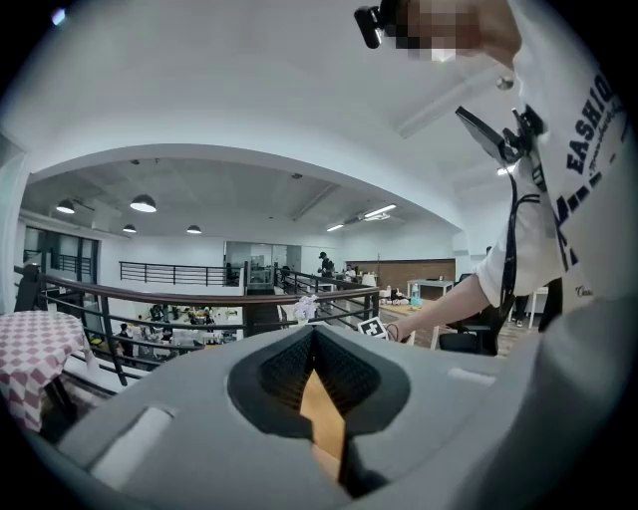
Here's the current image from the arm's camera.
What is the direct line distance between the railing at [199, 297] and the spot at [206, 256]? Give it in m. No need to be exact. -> approx. 5.30 metres
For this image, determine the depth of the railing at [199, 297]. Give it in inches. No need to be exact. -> approx. 36 inches
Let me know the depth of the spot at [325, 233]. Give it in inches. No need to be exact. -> approx. 258 inches
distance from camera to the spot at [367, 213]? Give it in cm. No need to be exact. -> approx. 482 centimetres
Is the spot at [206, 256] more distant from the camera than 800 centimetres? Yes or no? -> no
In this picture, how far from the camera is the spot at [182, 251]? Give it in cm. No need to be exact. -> approx. 461 centimetres
